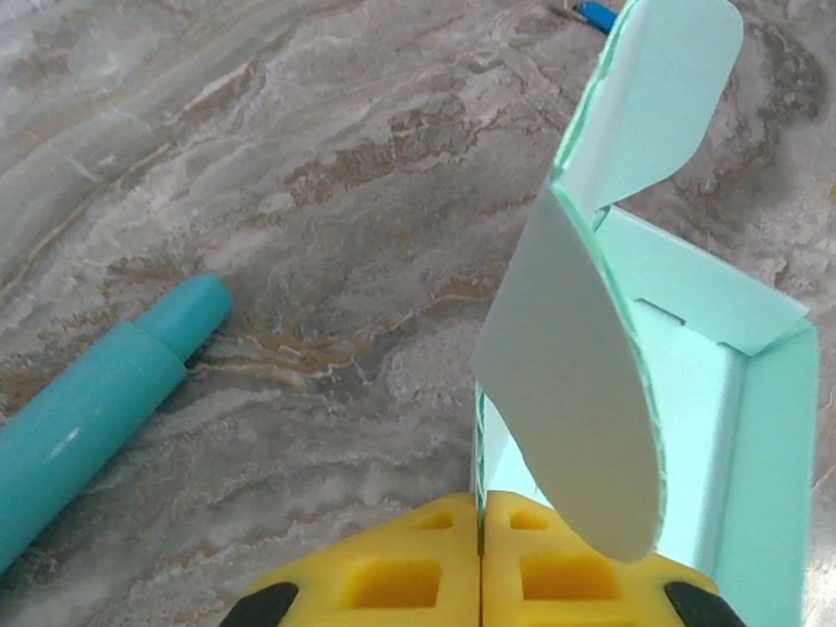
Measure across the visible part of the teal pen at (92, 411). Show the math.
Real span ≈ 3.2 cm
Endpoints: (57, 377), (124, 442)
Apparent span = √((124 − 57)² + (442 − 377)²) = 93 px
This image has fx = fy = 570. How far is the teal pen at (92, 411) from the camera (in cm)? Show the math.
Depth = focal length × real span / apparent span = 570 × 3.2 / 93 = 19.6 cm
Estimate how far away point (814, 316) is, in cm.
29.6
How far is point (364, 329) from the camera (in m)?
0.258
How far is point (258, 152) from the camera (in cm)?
30.2
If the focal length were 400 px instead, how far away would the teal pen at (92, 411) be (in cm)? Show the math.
Depth = focal length × real span / apparent span = 400 × 3.2 / 93 = 13.8 cm
